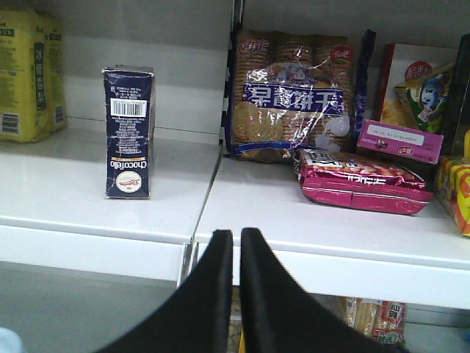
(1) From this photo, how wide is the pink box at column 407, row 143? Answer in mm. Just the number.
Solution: 32
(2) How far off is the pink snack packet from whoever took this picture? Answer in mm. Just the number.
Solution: 361
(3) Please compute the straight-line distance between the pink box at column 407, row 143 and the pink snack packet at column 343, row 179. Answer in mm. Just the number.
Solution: 108
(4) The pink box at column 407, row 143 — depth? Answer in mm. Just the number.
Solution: 412
